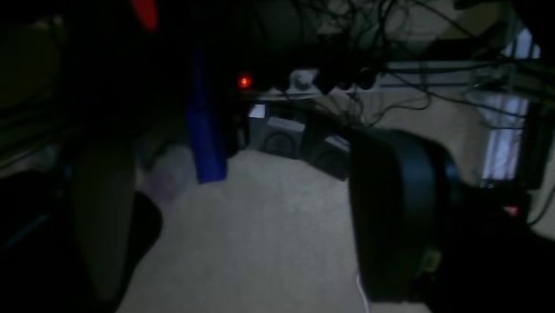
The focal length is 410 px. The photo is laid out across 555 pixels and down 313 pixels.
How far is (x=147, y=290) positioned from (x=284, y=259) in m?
0.46

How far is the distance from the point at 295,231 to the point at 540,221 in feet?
1.90

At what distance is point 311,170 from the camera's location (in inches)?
40.43

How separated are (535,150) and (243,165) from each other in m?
0.64

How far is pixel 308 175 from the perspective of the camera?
1034mm

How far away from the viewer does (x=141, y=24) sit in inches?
5.84

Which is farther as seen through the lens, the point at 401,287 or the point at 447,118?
the point at 447,118

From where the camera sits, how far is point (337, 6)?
81.7cm

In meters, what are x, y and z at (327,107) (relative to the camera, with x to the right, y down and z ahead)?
(0.110, -0.108, 0.928)

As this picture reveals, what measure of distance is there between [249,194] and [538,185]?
2.135ft

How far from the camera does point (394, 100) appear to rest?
0.90 meters

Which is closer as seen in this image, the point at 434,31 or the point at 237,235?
the point at 434,31

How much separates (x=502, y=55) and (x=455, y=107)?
152 mm

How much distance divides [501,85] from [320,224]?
0.52m

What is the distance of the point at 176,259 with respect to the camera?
118.2 centimetres

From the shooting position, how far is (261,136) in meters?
0.93

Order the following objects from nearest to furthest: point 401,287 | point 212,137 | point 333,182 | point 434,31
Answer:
point 401,287 → point 212,137 → point 434,31 → point 333,182

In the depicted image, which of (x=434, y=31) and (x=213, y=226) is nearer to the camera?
(x=434, y=31)

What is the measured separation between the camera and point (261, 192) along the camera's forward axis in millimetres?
1068

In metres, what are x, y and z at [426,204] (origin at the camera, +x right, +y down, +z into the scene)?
(0.025, 0.008, 0.071)

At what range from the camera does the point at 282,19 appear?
2.758 feet

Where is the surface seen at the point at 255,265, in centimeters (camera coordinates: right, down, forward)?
(-6.3, 30.9, 114.1)

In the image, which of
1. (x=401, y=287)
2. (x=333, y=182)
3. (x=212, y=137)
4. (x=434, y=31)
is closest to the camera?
(x=401, y=287)
